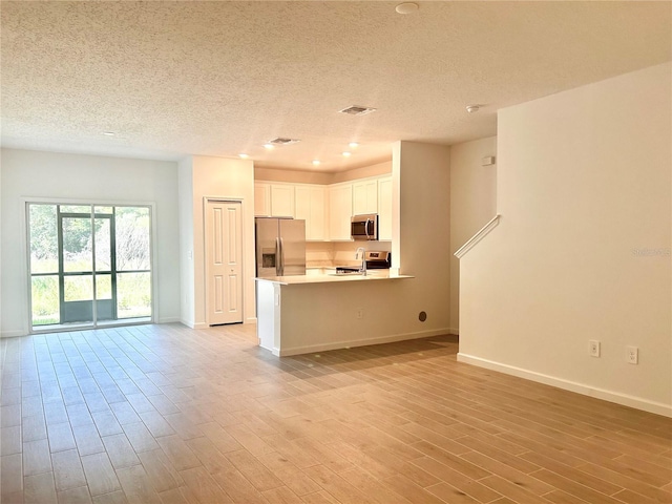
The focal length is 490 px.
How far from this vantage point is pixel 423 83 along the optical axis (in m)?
4.02

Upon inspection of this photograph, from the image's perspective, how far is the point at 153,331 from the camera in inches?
285

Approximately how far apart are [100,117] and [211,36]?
257 centimetres

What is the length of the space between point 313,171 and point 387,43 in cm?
594

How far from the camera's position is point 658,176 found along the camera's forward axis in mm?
3641

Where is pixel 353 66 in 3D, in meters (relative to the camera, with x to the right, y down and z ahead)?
(0.13, -1.37, 3.60)

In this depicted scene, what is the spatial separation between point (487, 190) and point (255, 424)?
430cm

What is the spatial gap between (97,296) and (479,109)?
6.08 metres

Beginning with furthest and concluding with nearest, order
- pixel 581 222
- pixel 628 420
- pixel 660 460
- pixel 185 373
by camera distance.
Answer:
pixel 185 373 > pixel 581 222 > pixel 628 420 > pixel 660 460

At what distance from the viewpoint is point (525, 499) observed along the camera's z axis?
7.99 feet

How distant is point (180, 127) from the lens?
18.1ft

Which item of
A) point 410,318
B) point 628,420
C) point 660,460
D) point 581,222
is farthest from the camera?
point 410,318

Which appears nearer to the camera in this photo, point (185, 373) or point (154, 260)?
point (185, 373)

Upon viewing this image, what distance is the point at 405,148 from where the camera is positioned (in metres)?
6.44

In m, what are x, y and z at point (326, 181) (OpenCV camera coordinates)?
(-0.19, -1.34, 9.23)

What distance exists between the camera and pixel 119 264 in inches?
300

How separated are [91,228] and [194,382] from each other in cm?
400

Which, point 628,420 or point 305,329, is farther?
point 305,329

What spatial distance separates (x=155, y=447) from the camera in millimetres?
3094

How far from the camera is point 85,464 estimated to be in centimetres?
286

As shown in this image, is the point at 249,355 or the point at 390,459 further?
the point at 249,355

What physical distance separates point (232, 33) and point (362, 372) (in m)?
3.29

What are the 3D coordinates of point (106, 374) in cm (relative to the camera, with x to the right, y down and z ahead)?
(-229, 122, 486)
